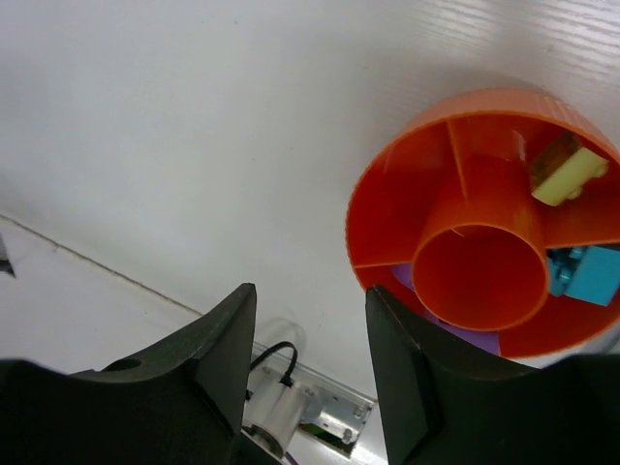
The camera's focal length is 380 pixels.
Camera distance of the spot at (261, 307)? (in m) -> Close to 0.435 m.
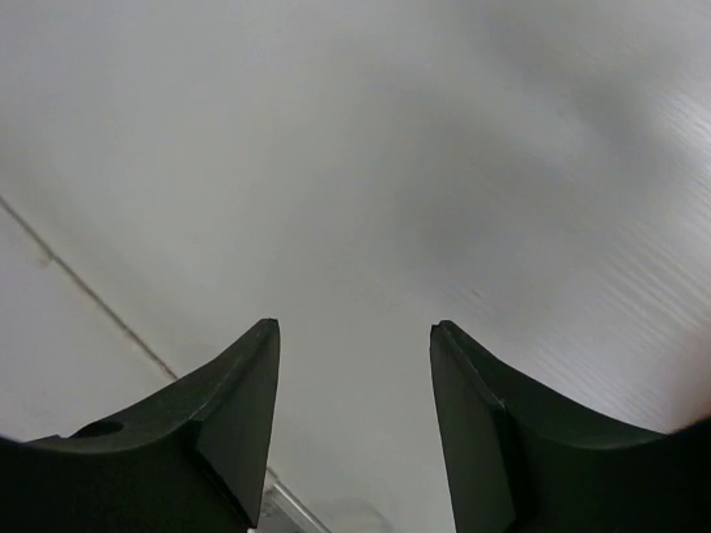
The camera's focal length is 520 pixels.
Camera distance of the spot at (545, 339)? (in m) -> Close to 0.286 m.
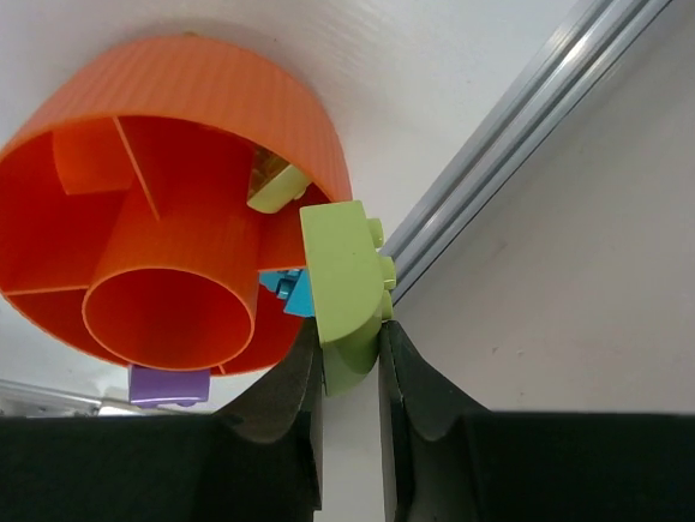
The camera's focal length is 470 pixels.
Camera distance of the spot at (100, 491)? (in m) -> Close to 0.031 m.
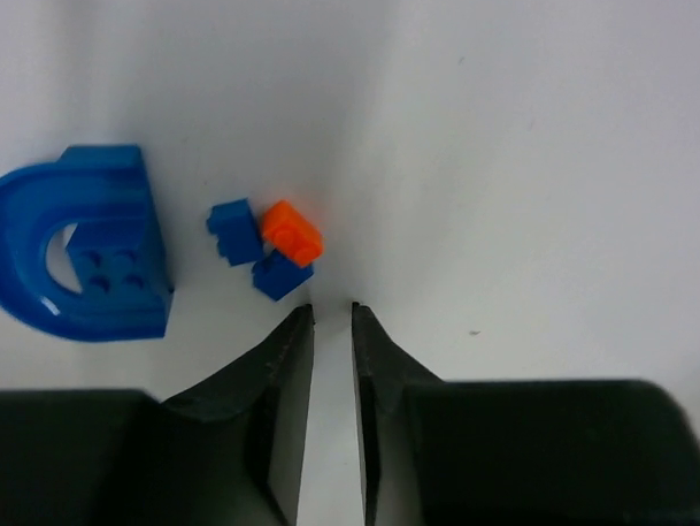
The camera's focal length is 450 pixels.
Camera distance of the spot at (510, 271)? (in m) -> Close to 0.149 m.
